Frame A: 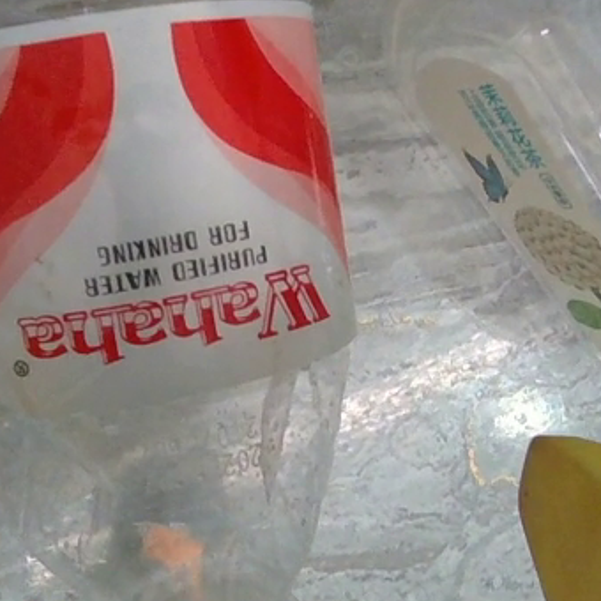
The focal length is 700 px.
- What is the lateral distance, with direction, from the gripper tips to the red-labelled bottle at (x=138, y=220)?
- Left 1 cm
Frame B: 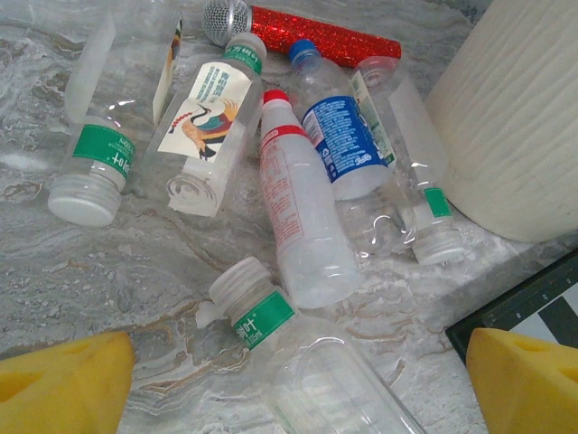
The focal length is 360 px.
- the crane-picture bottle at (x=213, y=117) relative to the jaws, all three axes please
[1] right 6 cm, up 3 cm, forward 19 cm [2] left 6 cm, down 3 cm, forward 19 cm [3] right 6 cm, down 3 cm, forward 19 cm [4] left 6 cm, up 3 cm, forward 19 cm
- 4
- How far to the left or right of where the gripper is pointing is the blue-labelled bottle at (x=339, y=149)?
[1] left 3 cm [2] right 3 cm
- 2
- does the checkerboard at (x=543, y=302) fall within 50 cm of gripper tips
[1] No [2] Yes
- 2
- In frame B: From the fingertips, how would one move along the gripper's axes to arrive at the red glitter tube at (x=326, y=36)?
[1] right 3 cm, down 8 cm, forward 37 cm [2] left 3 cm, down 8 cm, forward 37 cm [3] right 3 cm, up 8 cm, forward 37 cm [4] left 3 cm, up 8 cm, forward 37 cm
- 3
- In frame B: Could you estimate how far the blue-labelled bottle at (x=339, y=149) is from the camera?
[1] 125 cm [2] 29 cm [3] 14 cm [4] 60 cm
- 2
